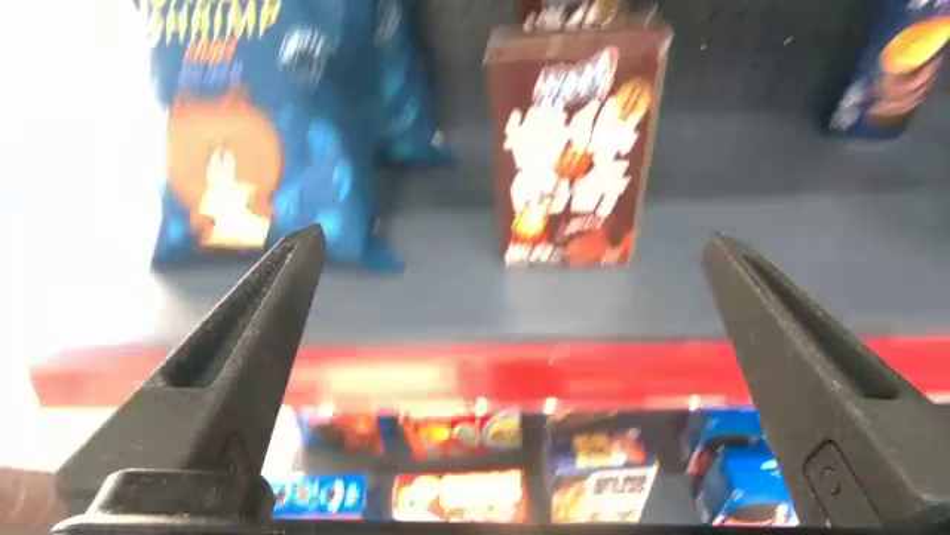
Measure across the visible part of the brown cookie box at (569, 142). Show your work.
Physical size: about 9.1 cm
Endpoints: (494, 143), (652, 141)
Size in pixels = sqrt((652 - 494)^2 + (143 - 141)^2) = 158 px
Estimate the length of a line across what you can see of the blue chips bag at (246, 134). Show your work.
Physical size: about 13.5 cm
Endpoints: (167, 137), (371, 130)
Size in pixels = sqrt((371 - 167)^2 + (137 - 130)^2) = 204 px
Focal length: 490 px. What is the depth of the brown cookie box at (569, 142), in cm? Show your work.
Depth = focal length * physical size / size in pixels = 490 * 9.1 / 158 = 28.2 cm
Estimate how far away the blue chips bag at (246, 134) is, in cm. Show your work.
Depth = focal length * physical size / size in pixels = 490 * 13.5 / 204 = 32.4 cm
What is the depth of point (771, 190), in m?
0.394
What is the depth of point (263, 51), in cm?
30.1
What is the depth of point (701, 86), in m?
0.483
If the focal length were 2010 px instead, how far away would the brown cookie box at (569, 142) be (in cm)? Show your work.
Depth = focal length * physical size / size in pixels = 2010 * 9.1 / 158 = 115.8 cm
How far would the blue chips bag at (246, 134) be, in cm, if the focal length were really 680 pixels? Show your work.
Depth = focal length * physical size / size in pixels = 680 * 13.5 / 204 = 45.0 cm
